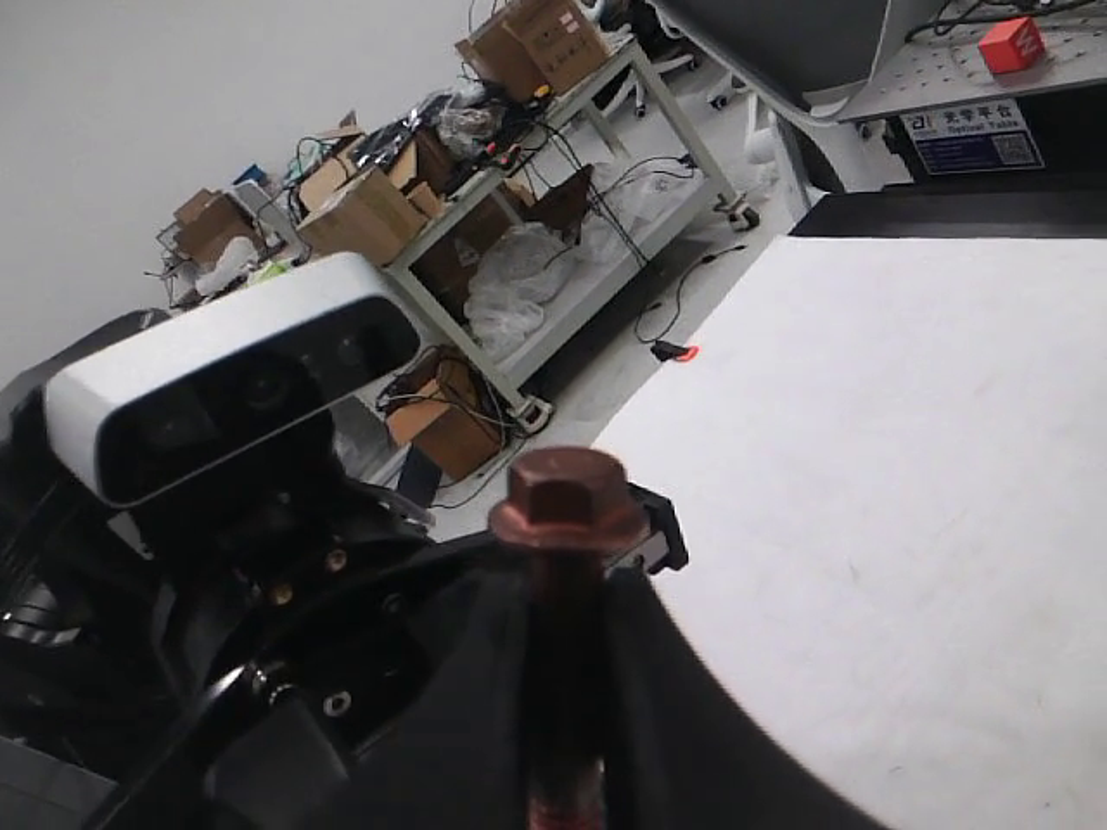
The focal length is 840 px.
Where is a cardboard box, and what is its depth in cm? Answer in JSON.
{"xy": [367, 220], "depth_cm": 200.2}
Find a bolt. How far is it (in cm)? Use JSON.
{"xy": [571, 514], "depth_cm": 9.3}
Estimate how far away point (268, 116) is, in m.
3.002
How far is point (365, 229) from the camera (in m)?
2.022
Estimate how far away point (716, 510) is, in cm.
59.1
